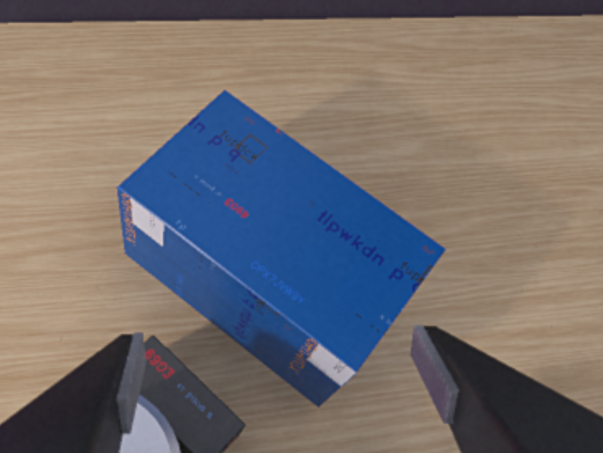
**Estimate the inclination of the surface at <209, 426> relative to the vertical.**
90°

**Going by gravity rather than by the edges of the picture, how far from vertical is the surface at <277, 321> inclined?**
1°

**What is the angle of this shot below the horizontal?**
58°

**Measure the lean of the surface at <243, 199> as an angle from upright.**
90°

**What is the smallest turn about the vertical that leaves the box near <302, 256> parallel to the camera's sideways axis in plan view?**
36°

